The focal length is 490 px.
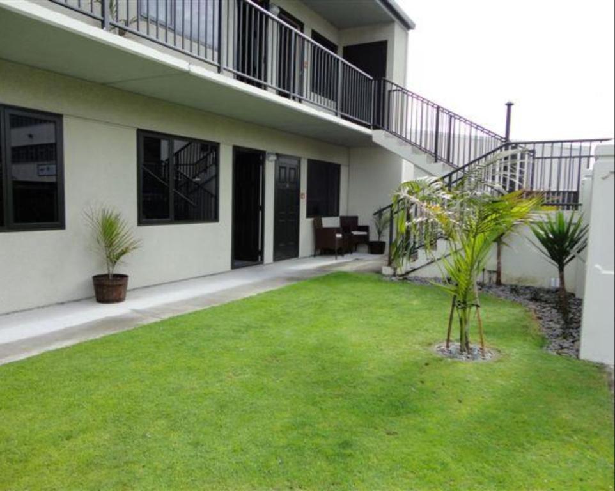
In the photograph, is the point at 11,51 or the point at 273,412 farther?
the point at 11,51

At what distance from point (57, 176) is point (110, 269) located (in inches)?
59.3

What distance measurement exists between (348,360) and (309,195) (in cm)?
840

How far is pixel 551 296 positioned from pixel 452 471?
588 centimetres

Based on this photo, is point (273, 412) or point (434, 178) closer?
point (273, 412)

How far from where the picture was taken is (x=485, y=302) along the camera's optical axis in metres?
7.16

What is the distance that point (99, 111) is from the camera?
6.82 metres

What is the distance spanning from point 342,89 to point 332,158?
274 cm

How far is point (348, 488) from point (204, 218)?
22.8ft

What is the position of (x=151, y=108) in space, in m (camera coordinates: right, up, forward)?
(-2.45, 2.15, 7.61)

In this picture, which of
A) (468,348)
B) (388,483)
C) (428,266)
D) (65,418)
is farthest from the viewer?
(428,266)

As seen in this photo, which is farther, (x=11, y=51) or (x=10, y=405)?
(x=11, y=51)

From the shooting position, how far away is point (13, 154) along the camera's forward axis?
5.84 meters

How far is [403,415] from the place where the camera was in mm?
3365

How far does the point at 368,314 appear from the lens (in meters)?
6.26

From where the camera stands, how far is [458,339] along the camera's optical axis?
522 cm

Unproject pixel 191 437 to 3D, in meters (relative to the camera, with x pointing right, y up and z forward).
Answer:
(-0.72, -1.20, 3.02)

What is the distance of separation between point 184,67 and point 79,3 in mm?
1254

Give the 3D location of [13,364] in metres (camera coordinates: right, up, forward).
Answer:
(-2.52, -1.02, 4.16)

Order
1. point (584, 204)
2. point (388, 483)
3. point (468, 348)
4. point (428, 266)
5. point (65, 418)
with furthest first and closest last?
point (428, 266) > point (584, 204) > point (468, 348) > point (65, 418) > point (388, 483)

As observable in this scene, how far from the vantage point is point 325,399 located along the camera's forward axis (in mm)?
3604

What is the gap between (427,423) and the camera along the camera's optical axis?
3.25 metres

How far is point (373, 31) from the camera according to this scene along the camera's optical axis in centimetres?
1356
